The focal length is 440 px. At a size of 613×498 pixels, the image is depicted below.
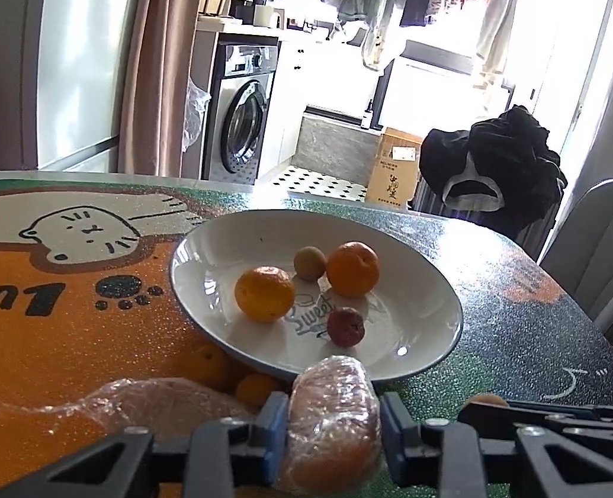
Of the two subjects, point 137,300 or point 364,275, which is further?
point 364,275

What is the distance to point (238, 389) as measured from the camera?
0.228 meters

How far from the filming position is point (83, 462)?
3.00 inches

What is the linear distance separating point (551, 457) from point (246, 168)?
2.106 m

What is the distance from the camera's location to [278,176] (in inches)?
105.55

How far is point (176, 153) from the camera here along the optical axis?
1337 mm

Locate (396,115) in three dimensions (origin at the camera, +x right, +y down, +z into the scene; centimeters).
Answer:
(56.9, -87.3, 272.6)

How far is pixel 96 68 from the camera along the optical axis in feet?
3.105

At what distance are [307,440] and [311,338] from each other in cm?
17.5

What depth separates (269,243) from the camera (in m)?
0.371

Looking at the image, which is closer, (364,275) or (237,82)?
(364,275)

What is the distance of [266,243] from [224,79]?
142.8 cm

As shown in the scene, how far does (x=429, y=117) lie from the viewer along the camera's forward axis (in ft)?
8.690

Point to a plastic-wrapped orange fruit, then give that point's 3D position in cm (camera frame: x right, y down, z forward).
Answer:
[333,424], at (0.8, 5.1, 12.1)

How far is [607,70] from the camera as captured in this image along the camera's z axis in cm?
113.5

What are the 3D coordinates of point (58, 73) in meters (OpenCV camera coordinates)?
(-0.559, -0.410, 0.824)

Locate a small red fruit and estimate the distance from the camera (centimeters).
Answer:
[344,325], 28.1 centimeters

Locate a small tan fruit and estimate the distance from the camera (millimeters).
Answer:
[309, 263], 345 millimeters

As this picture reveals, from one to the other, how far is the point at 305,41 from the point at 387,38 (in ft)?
2.045

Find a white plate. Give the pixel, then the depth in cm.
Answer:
(418,282), 34.0 cm
